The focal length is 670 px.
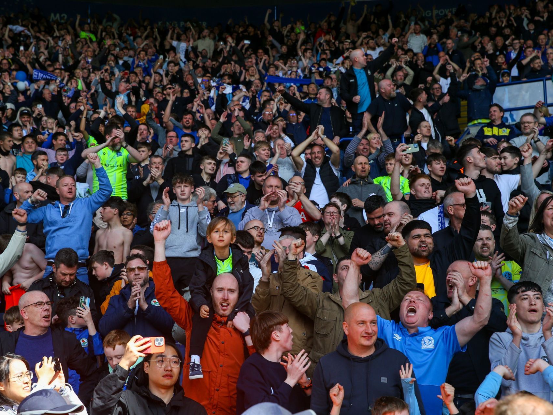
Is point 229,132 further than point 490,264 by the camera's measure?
Yes

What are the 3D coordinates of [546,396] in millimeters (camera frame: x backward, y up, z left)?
(-4285, -1210, -1731)

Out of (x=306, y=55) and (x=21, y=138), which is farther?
(x=306, y=55)

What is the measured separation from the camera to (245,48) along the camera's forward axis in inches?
709

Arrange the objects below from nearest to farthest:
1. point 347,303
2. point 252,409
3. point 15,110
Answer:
1. point 252,409
2. point 347,303
3. point 15,110

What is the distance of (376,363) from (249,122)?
24.2ft

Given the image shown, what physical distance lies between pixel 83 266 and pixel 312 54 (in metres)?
11.5

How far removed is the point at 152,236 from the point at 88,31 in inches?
519

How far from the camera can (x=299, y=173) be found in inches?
346

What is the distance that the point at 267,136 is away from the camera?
10.1 m

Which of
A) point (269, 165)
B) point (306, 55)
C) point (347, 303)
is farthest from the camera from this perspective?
point (306, 55)

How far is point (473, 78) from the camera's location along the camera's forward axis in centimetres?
1217

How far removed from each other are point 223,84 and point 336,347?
32.0 ft

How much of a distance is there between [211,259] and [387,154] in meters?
4.17

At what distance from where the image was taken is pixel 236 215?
7639 mm

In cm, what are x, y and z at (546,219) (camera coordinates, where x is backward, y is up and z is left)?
(-549, -10, -222)

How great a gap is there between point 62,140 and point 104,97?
4.22 meters

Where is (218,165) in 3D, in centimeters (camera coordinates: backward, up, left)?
(-923, 58, 80)

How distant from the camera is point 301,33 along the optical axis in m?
18.1

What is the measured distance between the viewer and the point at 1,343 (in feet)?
17.0

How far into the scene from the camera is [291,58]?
640 inches

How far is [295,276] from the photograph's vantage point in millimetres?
4731
